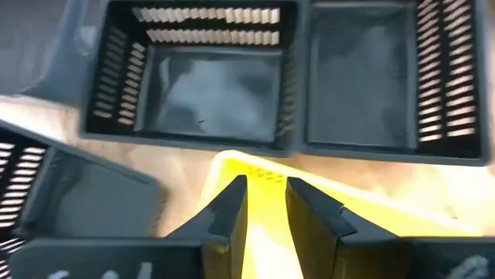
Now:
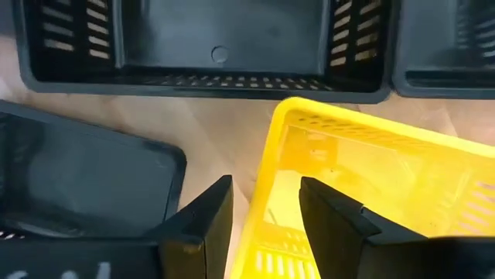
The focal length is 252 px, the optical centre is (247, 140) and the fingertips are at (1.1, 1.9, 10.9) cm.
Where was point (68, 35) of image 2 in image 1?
[108, 109]
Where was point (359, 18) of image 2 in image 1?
[285, 104]
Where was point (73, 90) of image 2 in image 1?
[104, 138]
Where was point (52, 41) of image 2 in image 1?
[98, 112]
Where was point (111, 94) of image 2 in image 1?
[130, 142]
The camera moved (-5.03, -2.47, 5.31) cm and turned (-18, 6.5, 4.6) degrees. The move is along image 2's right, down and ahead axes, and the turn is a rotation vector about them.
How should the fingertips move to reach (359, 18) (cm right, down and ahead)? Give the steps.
In image 1: (285, 104)
Lens distortion: small
With the camera's turn undone = (285, 104) rotated by (18, -6.5, -4.6) degrees = (252, 15)
Shift in x = 252 − 359 = -107 px
Pixels from centre = 252 − 247 = 5 px
Depth = (focal length × move right − pixels from centre × move ahead) / shift = (252 × (-5.03) − 5 × 5.31) / (-107) = (-1267.56 − 26.55) / (-107) = -1294.11 / (-107) = 12.1 cm
Right of the camera = (x − centre x) × depth / focal length = (359 − 247) × 12.1 / 252 = 5.4 cm
Down from the camera = (y − centre y) × depth / focal length = (18 − 140) × 12.1 / 252 = -5.9 cm
From the fingertips = (right, down, depth) − fingertips = (5.4, -5.9, 12.1) − (1.1, 1.9, 10.9) = (4.3, -7.8, 1.2) cm
Between the fingers? no
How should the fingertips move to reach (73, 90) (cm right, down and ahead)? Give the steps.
In image 1: (104, 138)
Lens distortion: small
With the camera's turn undone = (104, 138) rotated by (18, -6.5, -4.6) degrees = (52, 67)
Shift in y = 67 − 90 = -23 px
Pixels from centre = 67 − 140 = -73 px
Depth = (focal length × move down − pixels from centre × move ahead) / shift = (252 × (-2.47) − (-73) × 5.31) / (-23) = (-622.44 − (-387.63)) / (-23) = -234.81 / (-23) = 10.2 cm
Right of the camera = (x − centre x) × depth / focal length = (73 − 247) × 10.2 / 252 = -7.0 cm
Down from the camera = (y − centre y) × depth / focal length = (90 − 140) × 10.2 / 252 = -2.0 cm
From the fingertips = (right, down, depth) − fingertips = (-7.0, -2.0, 10.2) − (1.1, 1.9, 10.9) = (-8.1, -3.9, -0.7) cm
Between the fingers? no
